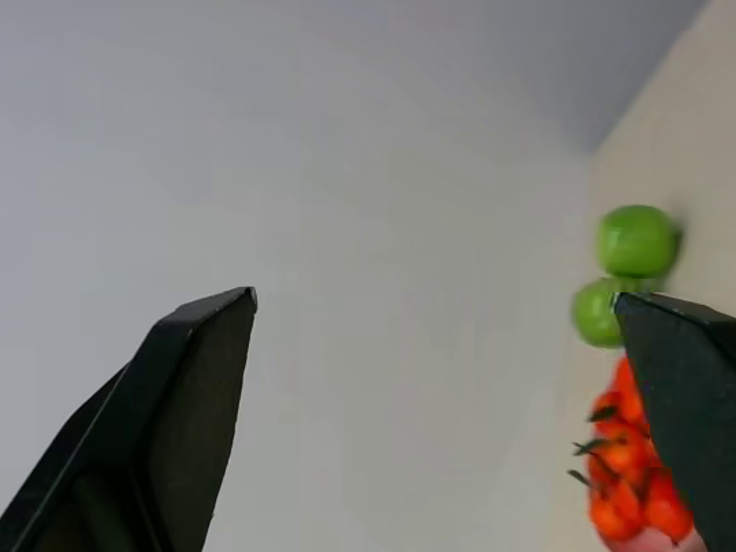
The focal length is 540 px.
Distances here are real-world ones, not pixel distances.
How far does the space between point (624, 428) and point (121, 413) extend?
0.42 meters

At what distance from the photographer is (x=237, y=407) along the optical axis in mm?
92

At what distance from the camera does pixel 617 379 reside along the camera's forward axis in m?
0.45

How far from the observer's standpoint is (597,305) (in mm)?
479

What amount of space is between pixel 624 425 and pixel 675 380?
0.37 m

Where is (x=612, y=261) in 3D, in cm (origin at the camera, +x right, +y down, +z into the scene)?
(22.8, -1.4, 49.4)

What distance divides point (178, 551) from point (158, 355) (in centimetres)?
2.5

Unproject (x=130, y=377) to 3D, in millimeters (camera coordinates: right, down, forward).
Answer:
(-30, 13, 70)

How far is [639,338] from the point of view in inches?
3.75

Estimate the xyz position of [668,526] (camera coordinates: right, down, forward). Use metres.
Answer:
(0.190, 0.159, 0.332)

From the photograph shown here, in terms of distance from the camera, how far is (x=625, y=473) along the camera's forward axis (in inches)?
15.13

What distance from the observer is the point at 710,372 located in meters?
0.07

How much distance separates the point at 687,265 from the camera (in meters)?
0.47

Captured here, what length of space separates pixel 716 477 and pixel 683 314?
2.4cm

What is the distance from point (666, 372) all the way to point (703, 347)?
0.01m

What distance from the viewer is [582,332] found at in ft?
1.63

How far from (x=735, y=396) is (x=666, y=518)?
0.33m

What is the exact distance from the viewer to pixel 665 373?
0.09 m
